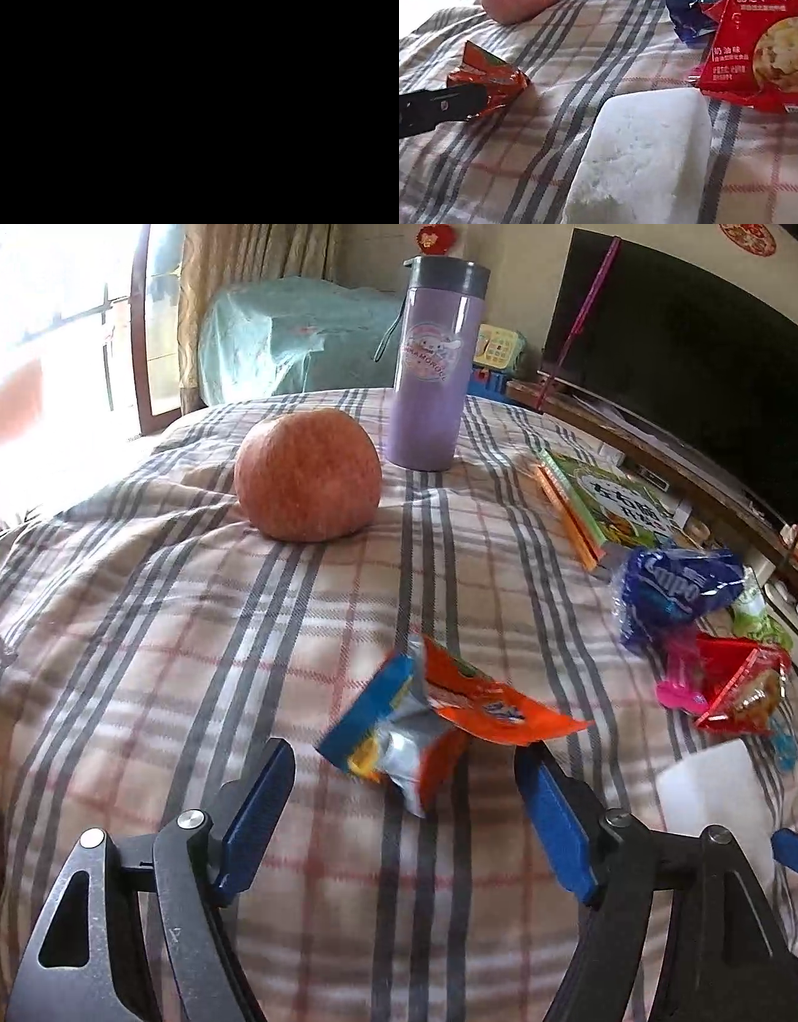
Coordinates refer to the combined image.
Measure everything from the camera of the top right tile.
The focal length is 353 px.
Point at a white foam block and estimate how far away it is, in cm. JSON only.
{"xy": [641, 185], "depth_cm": 13.2}
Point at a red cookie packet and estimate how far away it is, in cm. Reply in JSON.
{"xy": [779, 48], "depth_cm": 15.6}
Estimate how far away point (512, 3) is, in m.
0.33
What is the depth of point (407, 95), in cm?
14.0
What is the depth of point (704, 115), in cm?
15.5
